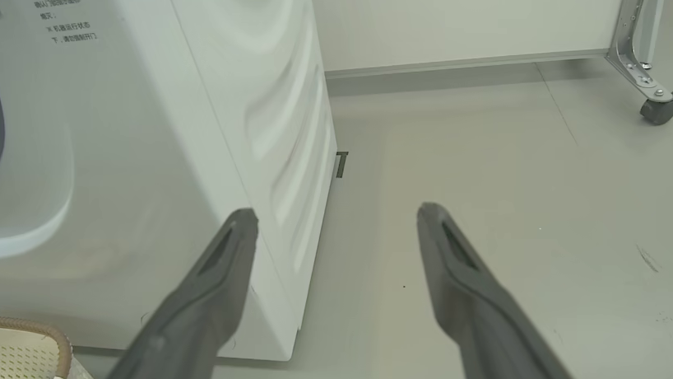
Relative to the camera, the spot at [11, 149] sits at a depth of 32.5 centimeters.
Of the two, the spot at [69, 334] and the spot at [527, 192], the farther is the spot at [527, 192].
Depth comparison of the spot at [655, 109] and the spot at [93, 112]: the farther is the spot at [655, 109].
The estimated depth of the spot at [453, 115] from the camera is 82.5 centimeters.
The distance between the lens and the spot at [116, 172] is 29.6 centimeters.
The segment joining the spot at [453, 115] and the spot at [11, 149] has a length of 72.2 centimeters.
